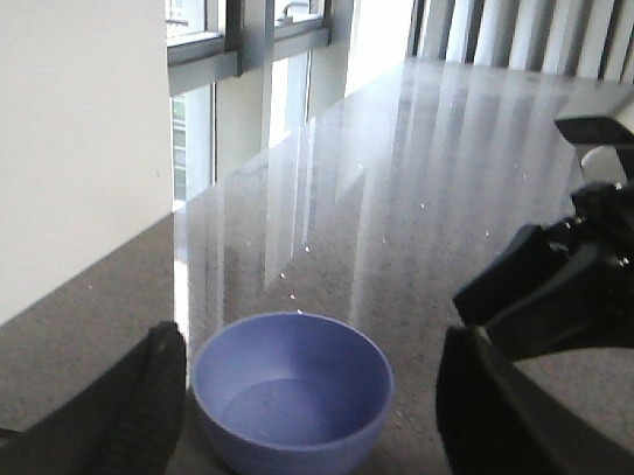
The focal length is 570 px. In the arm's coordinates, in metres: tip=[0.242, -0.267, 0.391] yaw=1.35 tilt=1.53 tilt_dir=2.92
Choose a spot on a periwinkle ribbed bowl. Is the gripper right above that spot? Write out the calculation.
Periwinkle ribbed bowl: at (294, 388)
Where the gripper would land: below the image
Gap right in the image ≈ -0.001 m
Gap up in the image ≈ 0.291 m
Image right, in the arm's axes = (cos(yaw), sin(yaw)) = (cos(1.35), sin(1.35)) = (0.219, 0.976)
Image up, in the arm's axes = (-sin(yaw), cos(yaw)) = (-0.976, 0.219)
Move = gap right × image right + gap up × image up = -0.001 × (0.219, 0.976) + 0.291 × (-0.976, 0.219) = (-0.284, 0.063) m
Target = tip + move = (0.242, -0.267) + (-0.284, 0.063) = (-0.042, -0.204) m
Distance to move = √((-0.284)² + 0.063²) = 0.291 m
Lined up (within 0.02 m)? 0.291 ≥ 0.02, so no
